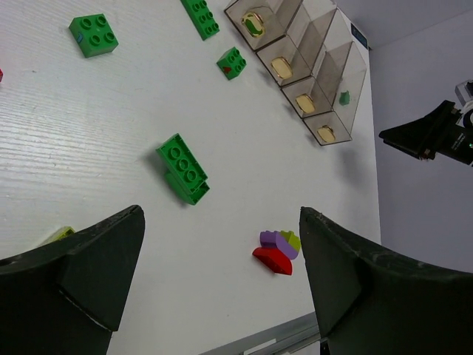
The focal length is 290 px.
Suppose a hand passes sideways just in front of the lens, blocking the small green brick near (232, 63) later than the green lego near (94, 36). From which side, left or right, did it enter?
Left.
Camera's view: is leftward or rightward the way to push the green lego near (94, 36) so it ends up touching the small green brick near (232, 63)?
Rightward.
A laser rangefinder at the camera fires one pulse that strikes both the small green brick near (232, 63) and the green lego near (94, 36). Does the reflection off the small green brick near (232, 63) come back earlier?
No.
